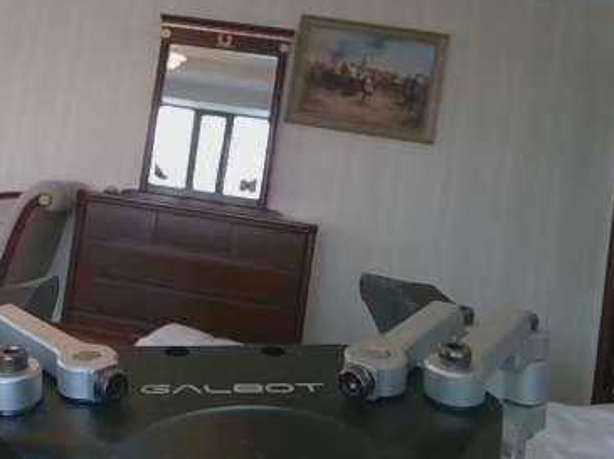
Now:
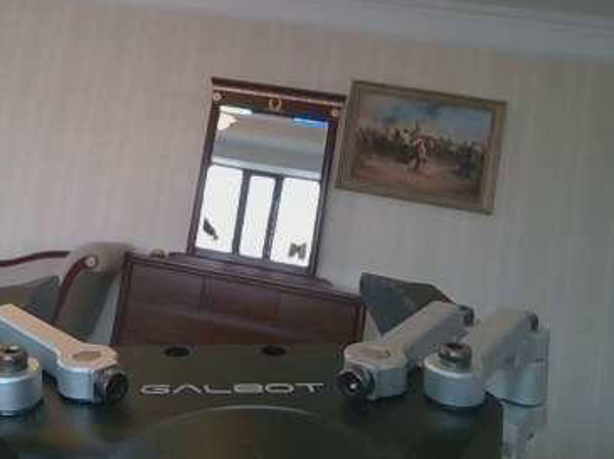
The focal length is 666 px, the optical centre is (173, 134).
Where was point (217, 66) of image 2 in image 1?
[166, 2]
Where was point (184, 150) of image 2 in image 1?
[134, 87]
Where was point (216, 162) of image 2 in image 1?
[166, 101]
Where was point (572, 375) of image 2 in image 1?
[505, 292]
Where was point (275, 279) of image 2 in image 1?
[228, 212]
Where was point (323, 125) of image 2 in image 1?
[272, 60]
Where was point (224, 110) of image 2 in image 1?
[173, 48]
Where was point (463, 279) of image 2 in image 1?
[406, 207]
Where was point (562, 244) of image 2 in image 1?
[499, 170]
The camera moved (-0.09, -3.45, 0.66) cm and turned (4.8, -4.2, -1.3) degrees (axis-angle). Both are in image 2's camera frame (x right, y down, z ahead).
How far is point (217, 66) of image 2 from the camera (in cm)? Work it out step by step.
In image 1: (166, 2)
Lens distortion: small
Without the rotation = (166, 2) rotated by (-4.8, 4.2, 1.3) degrees = (217, 59)
Disparity in y = 59 - 66 = -7 px, too small to triangulate
Estimated depth ≈ 375.7 cm
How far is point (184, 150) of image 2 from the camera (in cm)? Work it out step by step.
In image 1: (134, 87)
Lens distortion: small
Without the rotation = (134, 87) rotated by (-4.8, 4.2, 1.3) degrees = (183, 143)
Disparity in y = 143 - 150 = -7 px, too small to triangulate
Estimated depth ≈ 371.4 cm
